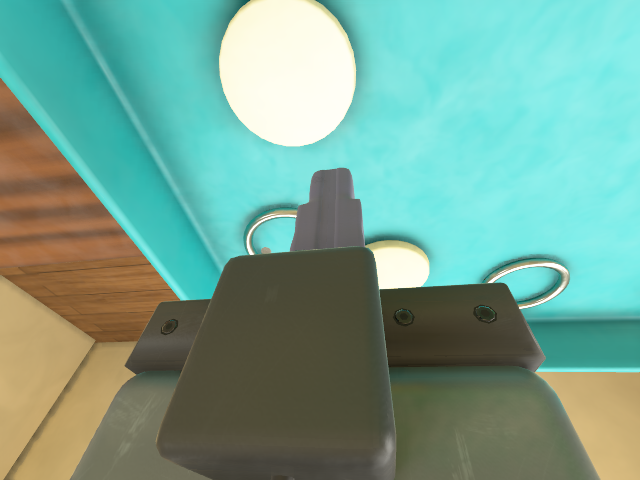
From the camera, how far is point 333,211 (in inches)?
4.69

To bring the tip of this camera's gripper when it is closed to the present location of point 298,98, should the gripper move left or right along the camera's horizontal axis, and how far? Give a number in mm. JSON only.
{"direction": "left", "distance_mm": 25}

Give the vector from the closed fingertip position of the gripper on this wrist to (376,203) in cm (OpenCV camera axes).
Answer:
(5.5, -1.4, 16.1)

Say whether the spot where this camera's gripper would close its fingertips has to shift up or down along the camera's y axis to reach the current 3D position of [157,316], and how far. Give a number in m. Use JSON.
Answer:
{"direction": "down", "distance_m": 0.048}

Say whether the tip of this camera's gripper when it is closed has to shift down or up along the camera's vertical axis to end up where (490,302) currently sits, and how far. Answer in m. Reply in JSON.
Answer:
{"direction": "down", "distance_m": 0.041}

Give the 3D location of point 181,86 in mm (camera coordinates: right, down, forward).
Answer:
(-118, -131, 245)

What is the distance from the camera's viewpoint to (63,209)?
0.368 meters

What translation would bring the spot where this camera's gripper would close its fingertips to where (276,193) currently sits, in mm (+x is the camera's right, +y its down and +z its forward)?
(-56, -25, 159)

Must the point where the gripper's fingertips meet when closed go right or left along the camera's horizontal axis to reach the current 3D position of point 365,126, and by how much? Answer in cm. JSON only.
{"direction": "right", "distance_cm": 3.3}

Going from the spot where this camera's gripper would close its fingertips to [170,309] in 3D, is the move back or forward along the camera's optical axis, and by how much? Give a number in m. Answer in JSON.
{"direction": "back", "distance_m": 0.075}

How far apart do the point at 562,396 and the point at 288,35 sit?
7.324 feet

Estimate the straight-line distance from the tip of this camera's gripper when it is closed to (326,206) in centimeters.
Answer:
3.6

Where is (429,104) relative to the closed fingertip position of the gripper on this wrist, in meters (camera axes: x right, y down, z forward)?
(0.085, -0.088, 0.087)

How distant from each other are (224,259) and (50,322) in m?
2.582

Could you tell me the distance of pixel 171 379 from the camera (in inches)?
2.58

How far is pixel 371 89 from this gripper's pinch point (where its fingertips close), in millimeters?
132

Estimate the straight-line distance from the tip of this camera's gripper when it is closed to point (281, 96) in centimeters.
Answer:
11.3

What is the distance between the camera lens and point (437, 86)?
0.233 metres

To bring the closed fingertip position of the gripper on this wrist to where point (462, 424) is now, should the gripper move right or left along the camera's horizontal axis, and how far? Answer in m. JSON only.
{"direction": "right", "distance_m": 0.017}

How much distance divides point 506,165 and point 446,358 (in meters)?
0.283
